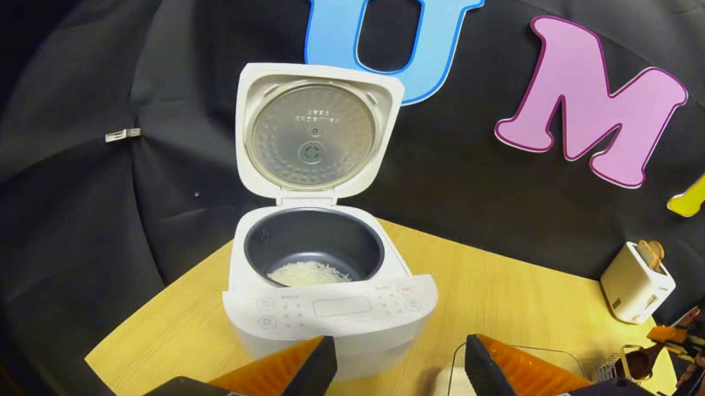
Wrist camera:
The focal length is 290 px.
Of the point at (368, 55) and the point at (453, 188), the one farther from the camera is the point at (453, 188).
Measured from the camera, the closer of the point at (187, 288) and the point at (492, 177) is the point at (187, 288).
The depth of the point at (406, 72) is 445 millimeters.
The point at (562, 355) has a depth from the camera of 327 millimeters.
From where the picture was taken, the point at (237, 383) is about 84 millimeters away.
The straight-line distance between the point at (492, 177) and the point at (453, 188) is 90 millimeters.
